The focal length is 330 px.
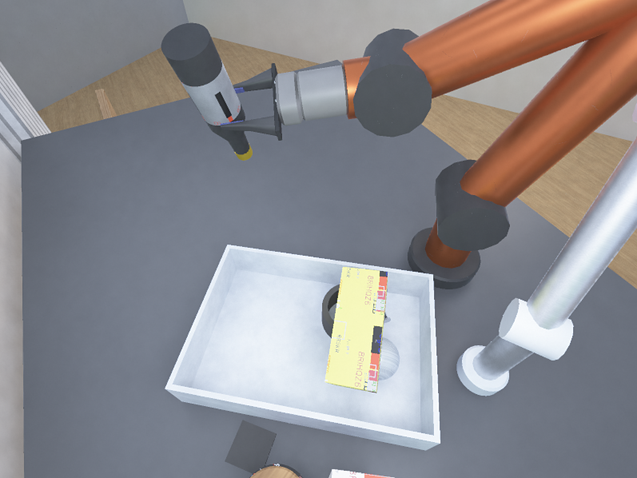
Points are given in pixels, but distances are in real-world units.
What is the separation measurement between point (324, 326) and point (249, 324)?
0.136 meters

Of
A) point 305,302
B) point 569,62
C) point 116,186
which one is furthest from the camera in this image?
point 116,186

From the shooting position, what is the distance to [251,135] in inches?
38.31

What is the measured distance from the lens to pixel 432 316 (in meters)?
0.541

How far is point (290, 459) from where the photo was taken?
48.4 centimetres

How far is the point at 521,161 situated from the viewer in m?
0.446

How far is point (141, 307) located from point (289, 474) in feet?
1.373

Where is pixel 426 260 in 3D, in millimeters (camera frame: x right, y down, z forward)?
(213, 41, 658)

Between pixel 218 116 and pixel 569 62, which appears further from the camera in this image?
pixel 218 116

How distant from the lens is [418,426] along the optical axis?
507mm

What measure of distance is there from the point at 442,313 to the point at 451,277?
70mm

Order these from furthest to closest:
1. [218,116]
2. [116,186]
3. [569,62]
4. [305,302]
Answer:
[116,186] > [305,302] > [218,116] > [569,62]

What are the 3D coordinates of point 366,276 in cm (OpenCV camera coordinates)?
(6.8, 5.2, 47.1)

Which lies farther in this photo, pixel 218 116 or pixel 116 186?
pixel 116 186

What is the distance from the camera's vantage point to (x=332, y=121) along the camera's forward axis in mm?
1017

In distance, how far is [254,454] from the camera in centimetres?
48.4

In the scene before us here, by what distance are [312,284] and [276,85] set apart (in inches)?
14.22

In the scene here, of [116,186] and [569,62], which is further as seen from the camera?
[116,186]

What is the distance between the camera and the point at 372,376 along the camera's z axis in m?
0.414

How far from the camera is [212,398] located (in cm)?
46.6

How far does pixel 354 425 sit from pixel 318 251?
0.353 meters

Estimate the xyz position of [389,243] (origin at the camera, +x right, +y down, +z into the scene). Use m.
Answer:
(0.155, 0.009, 0.728)

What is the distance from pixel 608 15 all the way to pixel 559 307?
0.974 feet
